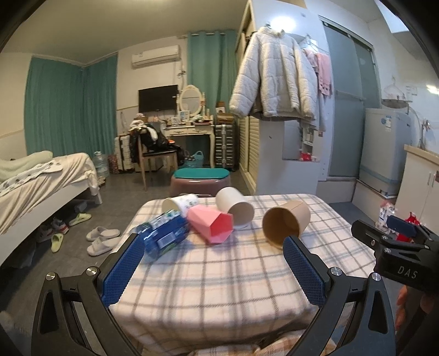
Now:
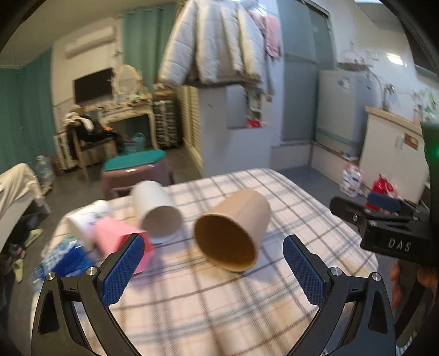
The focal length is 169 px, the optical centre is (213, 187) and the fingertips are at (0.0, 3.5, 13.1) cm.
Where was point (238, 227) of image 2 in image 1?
[293, 217]
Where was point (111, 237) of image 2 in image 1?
[210, 214]
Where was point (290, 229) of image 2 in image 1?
[322, 233]
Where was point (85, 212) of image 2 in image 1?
[182, 199]
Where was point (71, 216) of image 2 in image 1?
[172, 199]
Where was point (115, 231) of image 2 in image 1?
[214, 211]
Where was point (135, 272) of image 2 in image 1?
[217, 242]
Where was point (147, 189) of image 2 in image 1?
[230, 191]
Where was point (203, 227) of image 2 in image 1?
[269, 218]
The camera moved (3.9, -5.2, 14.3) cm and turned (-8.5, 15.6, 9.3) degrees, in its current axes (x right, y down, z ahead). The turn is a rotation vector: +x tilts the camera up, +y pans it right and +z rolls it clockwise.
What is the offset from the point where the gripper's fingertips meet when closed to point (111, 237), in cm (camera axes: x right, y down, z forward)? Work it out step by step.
Match in image 1: (210, 214)
Lens distortion: too large to triangulate
Estimated depth ≈ 18.2 cm
Right of the camera ≈ -13.0 cm
Down from the camera ≈ 6.4 cm
From the fingertips = (right, down, depth) − fingertips = (-13.0, 6.4, 18.2) − (0.0, 3.5, 13.1) = (-13.0, 2.9, 5.1) cm
Would the fingertips close on that exact spot? no
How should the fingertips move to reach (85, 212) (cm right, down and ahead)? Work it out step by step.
Match in image 1: (182, 199)
Lens distortion: too large to triangulate
Estimated depth ≈ 22.2 cm
Right of the camera ≈ -21.5 cm
Down from the camera ≈ 4.3 cm
From the fingertips = (right, down, depth) − fingertips = (-21.5, 4.3, 22.2) − (0.0, 3.5, 13.1) = (-21.5, 0.8, 9.1) cm
Would the fingertips close on that exact spot? no
